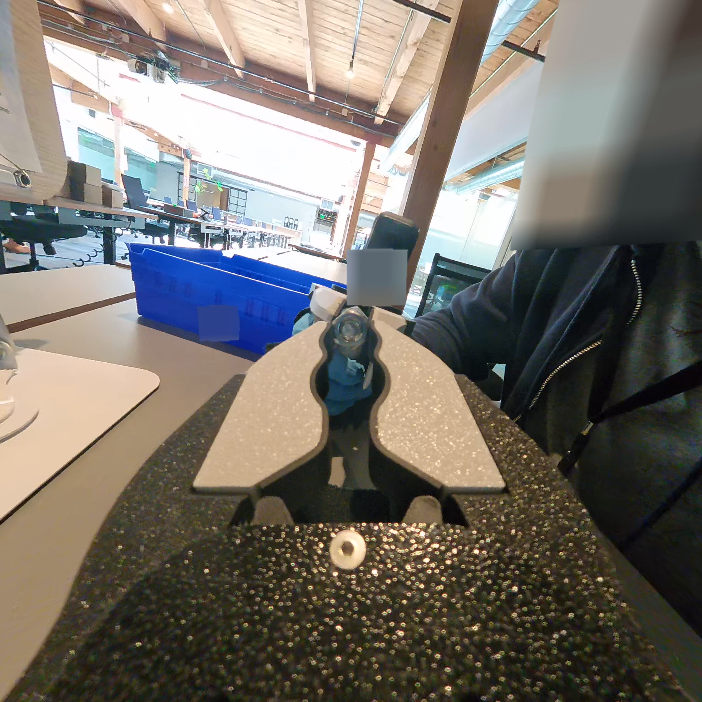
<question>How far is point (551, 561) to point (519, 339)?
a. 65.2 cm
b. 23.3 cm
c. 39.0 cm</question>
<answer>c. 39.0 cm</answer>
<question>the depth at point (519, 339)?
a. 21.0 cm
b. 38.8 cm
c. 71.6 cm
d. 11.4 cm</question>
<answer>b. 38.8 cm</answer>
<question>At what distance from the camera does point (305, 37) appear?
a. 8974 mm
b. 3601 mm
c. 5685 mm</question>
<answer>b. 3601 mm</answer>
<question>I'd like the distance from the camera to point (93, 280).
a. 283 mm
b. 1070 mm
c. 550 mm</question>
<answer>c. 550 mm</answer>
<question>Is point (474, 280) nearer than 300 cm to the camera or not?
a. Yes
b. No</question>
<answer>a. Yes</answer>
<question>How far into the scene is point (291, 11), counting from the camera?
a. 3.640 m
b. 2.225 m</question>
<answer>a. 3.640 m</answer>
